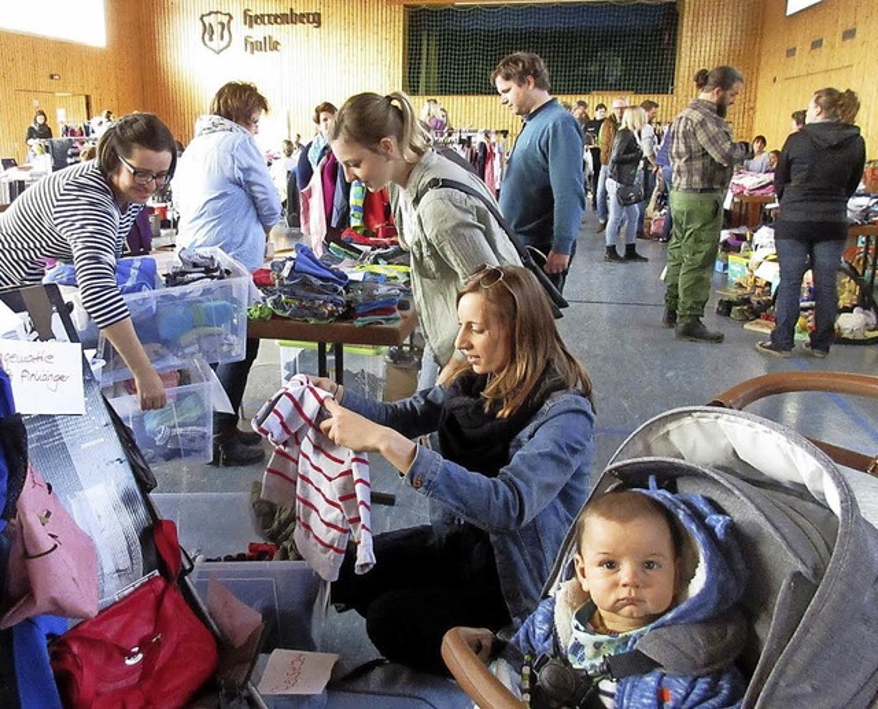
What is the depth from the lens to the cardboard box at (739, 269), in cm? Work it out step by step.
Opposite edges: (735, 253), (735, 284)
Actual size parallel to the image plane ≈ 27.5 cm
Size in pixels = 284 - 253 = 31 px
Focal length ≈ 820 px
Distance from the camera = focal length × actual size / size in pixels = 820 × 27.5 / 31 = 727.4 cm
